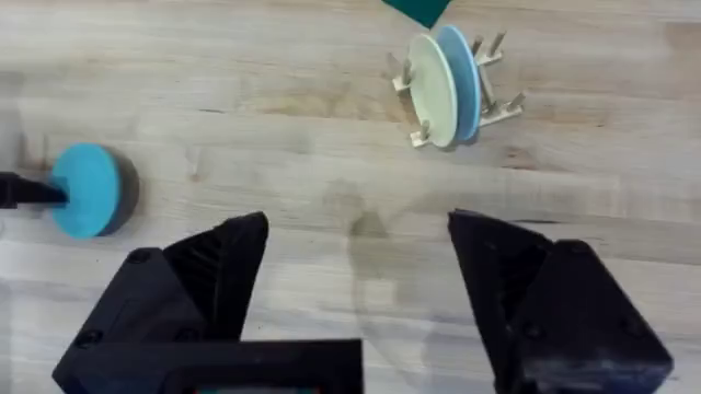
> How about the plate, does it exceed 4.2 centimeters across? Reply YES or NO.
YES.
> Could you estimate how far the plate is from the camera?
48.7 centimeters.
